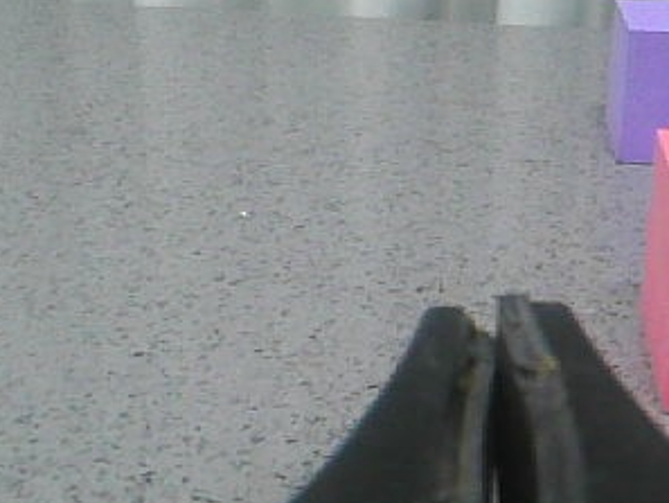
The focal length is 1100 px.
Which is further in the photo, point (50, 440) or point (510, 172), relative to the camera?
point (510, 172)

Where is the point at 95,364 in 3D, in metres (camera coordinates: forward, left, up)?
(0.324, 0.065, -0.030)

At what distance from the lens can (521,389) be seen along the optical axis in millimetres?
100

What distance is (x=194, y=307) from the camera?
0.352 meters

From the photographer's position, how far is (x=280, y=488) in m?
0.271

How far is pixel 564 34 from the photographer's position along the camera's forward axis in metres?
0.666

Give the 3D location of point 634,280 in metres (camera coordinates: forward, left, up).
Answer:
(0.365, -0.100, -0.011)

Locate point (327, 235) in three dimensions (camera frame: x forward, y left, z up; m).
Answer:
(0.400, 0.002, 0.006)

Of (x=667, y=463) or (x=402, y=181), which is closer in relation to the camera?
(x=667, y=463)

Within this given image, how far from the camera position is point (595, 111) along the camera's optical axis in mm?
529

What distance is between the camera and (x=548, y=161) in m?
0.468

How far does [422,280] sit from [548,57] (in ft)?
0.962

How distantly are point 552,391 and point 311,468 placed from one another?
0.654ft

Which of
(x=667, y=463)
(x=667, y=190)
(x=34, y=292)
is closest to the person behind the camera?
(x=667, y=463)

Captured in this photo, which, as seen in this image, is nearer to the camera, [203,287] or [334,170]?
[203,287]

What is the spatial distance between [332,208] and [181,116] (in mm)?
127

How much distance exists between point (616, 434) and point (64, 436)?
22.7 cm

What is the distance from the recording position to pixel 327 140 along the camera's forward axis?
1.608 ft

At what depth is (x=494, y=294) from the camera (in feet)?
1.174

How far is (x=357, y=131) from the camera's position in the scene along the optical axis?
0.499 meters

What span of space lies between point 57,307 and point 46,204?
82 millimetres

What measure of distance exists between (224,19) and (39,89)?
0.538ft

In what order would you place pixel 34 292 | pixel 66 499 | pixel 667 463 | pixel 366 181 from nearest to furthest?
1. pixel 667 463
2. pixel 66 499
3. pixel 34 292
4. pixel 366 181
